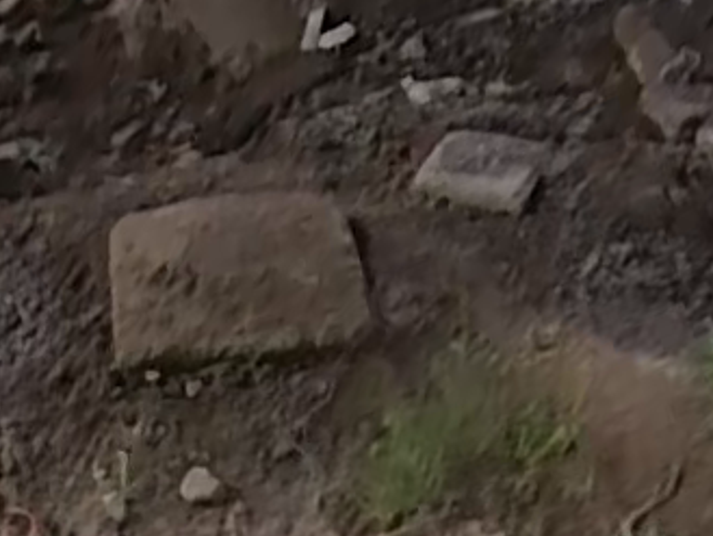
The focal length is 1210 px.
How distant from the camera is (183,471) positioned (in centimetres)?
82.4

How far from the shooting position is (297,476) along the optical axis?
836 mm

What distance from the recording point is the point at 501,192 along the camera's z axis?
1118mm

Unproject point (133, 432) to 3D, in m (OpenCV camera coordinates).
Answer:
(-0.161, 0.119, 0.858)

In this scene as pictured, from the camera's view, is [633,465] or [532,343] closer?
[633,465]

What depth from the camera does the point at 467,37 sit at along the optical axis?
1.593 metres

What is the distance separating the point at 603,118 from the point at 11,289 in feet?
2.207

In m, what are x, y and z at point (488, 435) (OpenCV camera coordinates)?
(0.090, 0.116, 0.849)

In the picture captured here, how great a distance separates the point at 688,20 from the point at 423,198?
2.121ft

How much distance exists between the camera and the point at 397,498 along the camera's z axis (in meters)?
0.813

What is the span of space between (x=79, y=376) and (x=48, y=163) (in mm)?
827

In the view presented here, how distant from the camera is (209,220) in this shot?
3.271 feet

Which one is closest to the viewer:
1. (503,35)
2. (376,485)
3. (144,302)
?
(376,485)

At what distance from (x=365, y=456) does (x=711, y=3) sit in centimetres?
104.9

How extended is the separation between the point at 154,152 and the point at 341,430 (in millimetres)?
970

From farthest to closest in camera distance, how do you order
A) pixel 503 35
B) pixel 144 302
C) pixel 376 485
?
pixel 503 35 > pixel 144 302 > pixel 376 485

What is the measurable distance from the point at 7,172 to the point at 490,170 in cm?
66.4

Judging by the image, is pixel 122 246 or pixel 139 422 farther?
pixel 122 246

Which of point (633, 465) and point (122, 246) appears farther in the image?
point (122, 246)

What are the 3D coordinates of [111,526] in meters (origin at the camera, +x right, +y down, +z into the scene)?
(-0.160, 0.169, 0.777)

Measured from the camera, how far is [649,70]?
143.5cm

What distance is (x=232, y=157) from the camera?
1362mm

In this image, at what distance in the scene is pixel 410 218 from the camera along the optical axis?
1.075 metres
